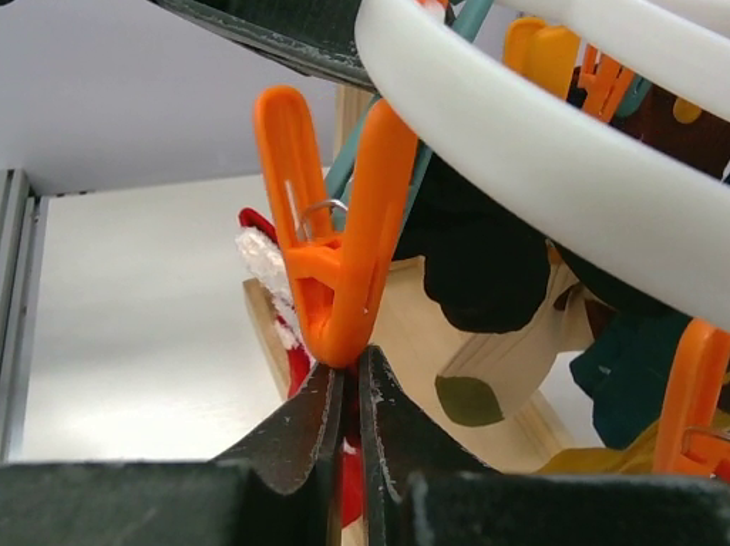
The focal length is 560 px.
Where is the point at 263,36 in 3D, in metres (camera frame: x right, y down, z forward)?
(-0.027, -0.063, 0.149)

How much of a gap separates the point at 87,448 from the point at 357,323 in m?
0.521

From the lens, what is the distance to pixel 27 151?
76.4cm

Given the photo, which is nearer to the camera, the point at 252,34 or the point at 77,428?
the point at 252,34

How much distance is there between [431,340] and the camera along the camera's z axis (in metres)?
0.644

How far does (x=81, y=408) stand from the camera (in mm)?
561

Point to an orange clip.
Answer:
(342, 246)

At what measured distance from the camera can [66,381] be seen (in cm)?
58.0

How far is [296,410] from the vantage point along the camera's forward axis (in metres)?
0.098

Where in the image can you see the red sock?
(271, 246)

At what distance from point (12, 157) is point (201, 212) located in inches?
10.81

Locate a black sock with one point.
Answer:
[483, 260]

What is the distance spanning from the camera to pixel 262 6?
15.3cm

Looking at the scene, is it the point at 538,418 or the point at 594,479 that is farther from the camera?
the point at 538,418

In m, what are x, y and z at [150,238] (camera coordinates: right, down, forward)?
(-0.276, -0.045, 0.718)

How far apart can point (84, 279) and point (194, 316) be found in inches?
5.81

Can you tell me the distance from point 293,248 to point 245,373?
1.652 feet

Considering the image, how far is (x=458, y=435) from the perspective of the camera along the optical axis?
0.568m

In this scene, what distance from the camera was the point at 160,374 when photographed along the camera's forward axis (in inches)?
23.37

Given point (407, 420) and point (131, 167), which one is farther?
point (131, 167)
